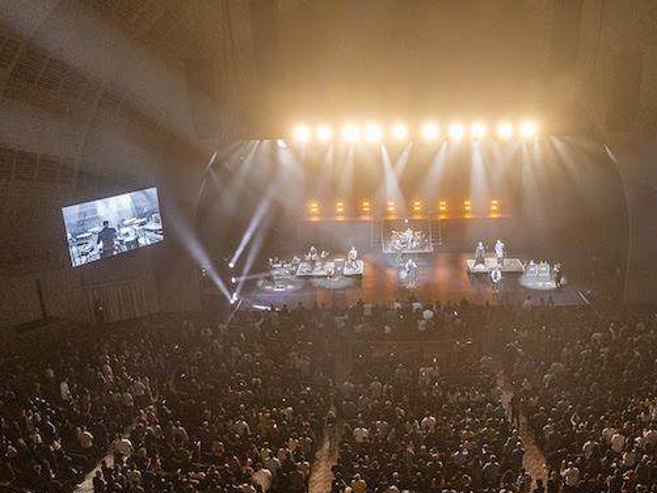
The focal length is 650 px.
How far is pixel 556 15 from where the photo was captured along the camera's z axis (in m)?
17.6

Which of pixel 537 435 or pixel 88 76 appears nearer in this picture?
pixel 537 435

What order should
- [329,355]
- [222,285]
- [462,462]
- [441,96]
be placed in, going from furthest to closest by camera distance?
1. [222,285]
2. [441,96]
3. [329,355]
4. [462,462]

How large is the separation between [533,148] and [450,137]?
12.9 ft

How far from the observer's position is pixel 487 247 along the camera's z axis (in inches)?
1247

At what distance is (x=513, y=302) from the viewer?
23.8 metres

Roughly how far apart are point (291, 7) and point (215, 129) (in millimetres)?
4788

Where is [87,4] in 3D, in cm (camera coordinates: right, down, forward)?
(-630, -636, 1839)

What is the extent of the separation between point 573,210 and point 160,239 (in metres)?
18.5

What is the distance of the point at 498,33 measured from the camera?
2283 cm

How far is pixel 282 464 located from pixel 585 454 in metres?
5.81

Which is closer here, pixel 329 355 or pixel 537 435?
pixel 537 435

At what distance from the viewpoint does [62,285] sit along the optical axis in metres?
22.5

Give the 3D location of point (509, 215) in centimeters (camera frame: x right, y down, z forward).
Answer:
(895, -153, 3155)

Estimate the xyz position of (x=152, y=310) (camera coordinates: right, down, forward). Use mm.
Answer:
(-6586, 2440, 25422)

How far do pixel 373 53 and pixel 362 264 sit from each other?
9.38 m

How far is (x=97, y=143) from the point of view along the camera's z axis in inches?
895

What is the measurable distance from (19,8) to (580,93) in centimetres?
1688

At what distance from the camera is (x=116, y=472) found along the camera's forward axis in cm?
1233

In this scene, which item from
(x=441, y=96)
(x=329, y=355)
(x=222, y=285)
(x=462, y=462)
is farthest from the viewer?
(x=222, y=285)

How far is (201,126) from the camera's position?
22.7 metres

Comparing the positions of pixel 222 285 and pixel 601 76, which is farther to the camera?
pixel 222 285

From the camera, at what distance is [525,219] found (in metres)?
31.5
